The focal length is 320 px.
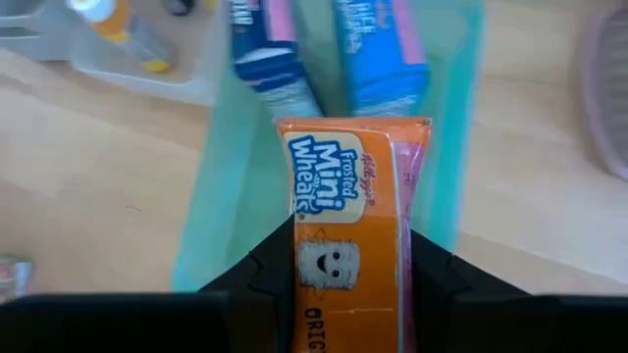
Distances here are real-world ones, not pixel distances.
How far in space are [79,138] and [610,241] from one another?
49.7 centimetres

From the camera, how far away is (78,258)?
12.48 inches

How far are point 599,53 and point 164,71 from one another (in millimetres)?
393

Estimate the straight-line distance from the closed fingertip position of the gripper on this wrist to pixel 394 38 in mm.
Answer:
110

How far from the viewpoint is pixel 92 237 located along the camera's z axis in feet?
1.043

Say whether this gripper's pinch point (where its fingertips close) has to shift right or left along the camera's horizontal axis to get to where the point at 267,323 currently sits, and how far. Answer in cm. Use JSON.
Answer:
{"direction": "left", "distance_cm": 1.8}

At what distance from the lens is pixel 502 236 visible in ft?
0.844

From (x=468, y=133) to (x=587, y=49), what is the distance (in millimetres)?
115

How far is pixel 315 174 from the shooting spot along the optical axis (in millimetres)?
76

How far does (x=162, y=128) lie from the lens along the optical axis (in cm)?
32.4

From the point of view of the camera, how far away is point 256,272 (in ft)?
0.217

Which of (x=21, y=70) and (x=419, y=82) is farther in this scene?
(x=21, y=70)

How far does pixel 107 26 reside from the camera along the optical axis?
0.844 feet

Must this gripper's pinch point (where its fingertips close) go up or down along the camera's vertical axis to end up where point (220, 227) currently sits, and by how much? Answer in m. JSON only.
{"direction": "down", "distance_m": 0.031}

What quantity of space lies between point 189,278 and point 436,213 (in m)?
0.228

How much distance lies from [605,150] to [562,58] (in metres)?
0.086

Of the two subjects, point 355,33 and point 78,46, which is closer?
point 355,33

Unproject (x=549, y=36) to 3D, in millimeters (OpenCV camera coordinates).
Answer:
(206, -120, 274)

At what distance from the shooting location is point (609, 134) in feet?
0.791

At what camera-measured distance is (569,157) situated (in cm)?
25.8

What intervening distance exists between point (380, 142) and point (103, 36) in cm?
29.5

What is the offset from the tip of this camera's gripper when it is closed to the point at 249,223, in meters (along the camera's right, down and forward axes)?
(-0.068, 0.026, 0.184)

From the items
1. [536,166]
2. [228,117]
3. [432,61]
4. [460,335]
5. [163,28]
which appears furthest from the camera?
[163,28]

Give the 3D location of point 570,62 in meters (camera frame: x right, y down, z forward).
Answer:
(0.219, -0.095, 0.268)

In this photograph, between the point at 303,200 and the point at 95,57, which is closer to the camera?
the point at 303,200

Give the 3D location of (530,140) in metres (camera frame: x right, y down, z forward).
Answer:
(0.182, -0.028, 0.265)

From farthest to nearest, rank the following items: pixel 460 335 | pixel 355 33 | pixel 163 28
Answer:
pixel 163 28 > pixel 355 33 > pixel 460 335
